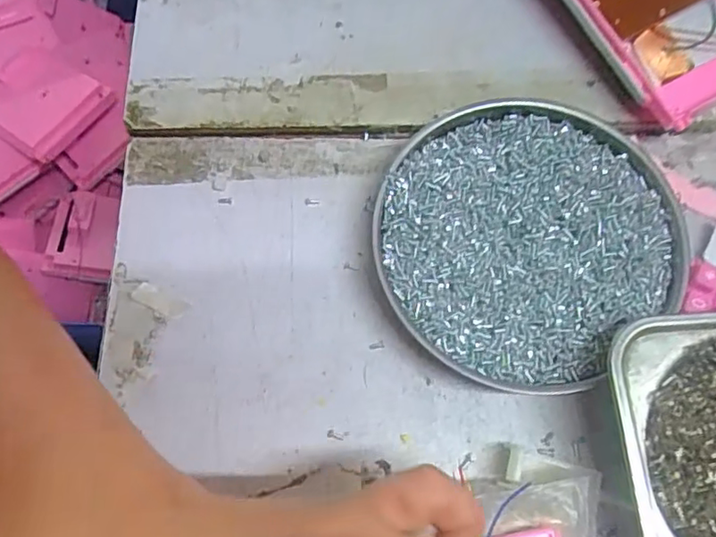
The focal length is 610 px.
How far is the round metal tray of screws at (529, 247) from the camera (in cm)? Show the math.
Endpoints: (373, 247), (690, 247)
Real size: about 14.7 cm
Size in pixels = 690 - 373 = 317 px
Distance from the camera = focal length * real size / size in pixels = 610 * 14.7 / 317 = 28.3 cm
